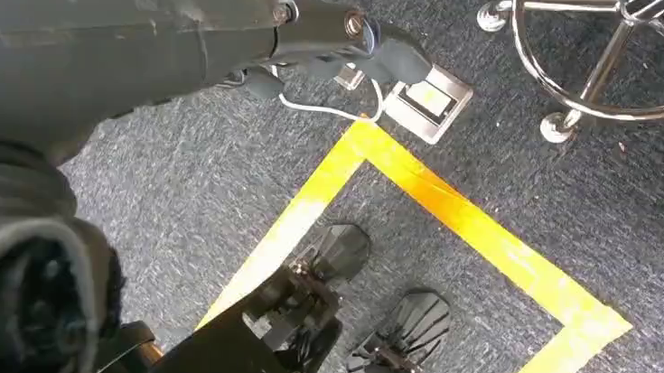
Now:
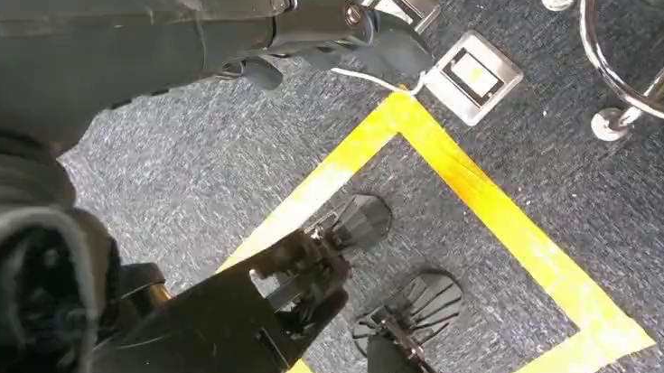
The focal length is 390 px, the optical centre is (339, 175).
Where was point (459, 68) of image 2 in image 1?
[413, 91]
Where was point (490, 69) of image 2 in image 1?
[442, 89]
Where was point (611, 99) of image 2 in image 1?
[553, 105]
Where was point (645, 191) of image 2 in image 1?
[597, 184]
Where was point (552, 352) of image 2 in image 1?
[542, 352]
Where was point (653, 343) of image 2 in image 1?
[631, 327]
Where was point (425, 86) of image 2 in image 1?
[384, 112]
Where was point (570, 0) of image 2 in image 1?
[503, 21]
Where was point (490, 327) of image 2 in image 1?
[480, 337]
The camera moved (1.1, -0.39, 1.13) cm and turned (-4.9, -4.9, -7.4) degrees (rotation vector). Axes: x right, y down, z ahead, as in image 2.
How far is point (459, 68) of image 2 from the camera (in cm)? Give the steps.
In image 1: (413, 91)
Lens distortion: small
Corrected for the turn = (413, 91) rotated by (4.9, 4.9, 7.4) degrees = (463, 66)
Parallax in x = 463 - 459 = 4 px, too small to triangulate
Estimated depth ~ 70.1 cm
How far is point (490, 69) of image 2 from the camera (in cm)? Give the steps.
In image 1: (442, 89)
Lens distortion: small
Corrected for the turn = (442, 89) rotated by (4.9, 4.9, 7.4) degrees = (494, 67)
Parallax in x = 494 - 490 = 4 px, too small to triangulate
Estimated depth ~ 68.5 cm
